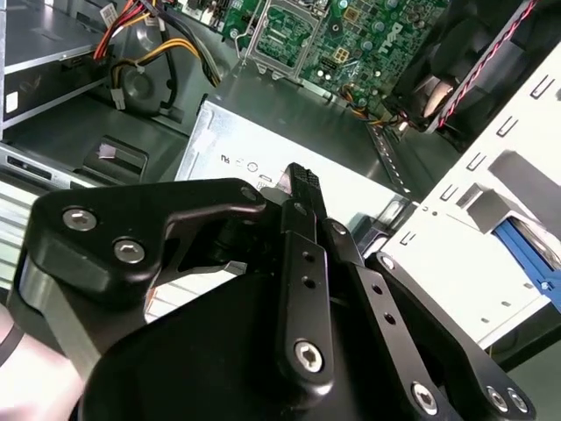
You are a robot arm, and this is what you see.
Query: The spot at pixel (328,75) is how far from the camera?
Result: approx. 30.5 cm
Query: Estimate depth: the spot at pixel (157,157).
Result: approx. 30.7 cm
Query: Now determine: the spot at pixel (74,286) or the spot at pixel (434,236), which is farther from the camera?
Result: the spot at pixel (434,236)
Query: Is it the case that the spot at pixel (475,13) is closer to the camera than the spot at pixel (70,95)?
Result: yes
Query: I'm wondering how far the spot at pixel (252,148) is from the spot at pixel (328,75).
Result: approx. 14.1 cm
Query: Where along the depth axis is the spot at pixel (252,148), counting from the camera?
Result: approx. 20.6 cm
